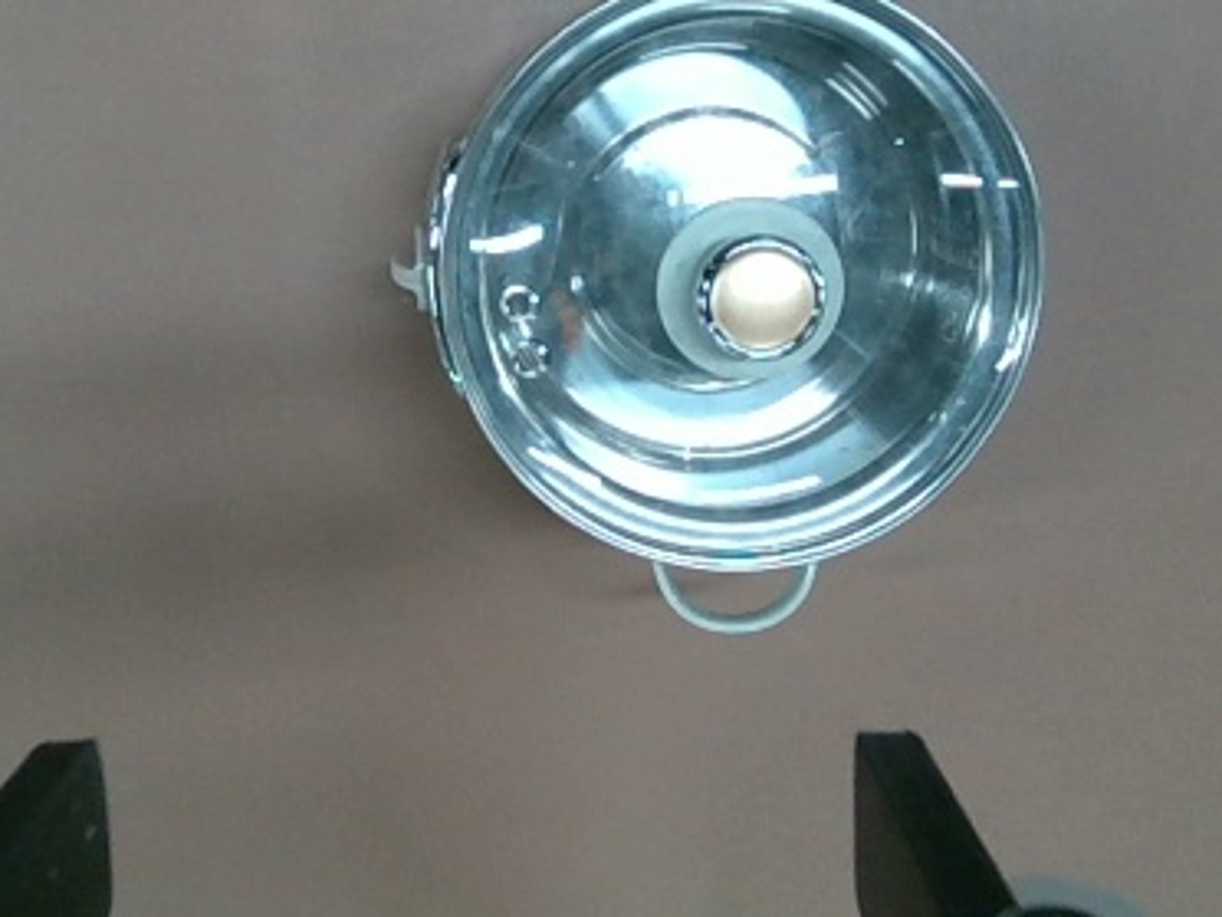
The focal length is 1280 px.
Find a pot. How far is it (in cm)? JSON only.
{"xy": [724, 271], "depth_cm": 46.7}
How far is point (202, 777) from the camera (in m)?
0.67
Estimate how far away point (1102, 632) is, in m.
0.66
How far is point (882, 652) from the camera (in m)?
0.66
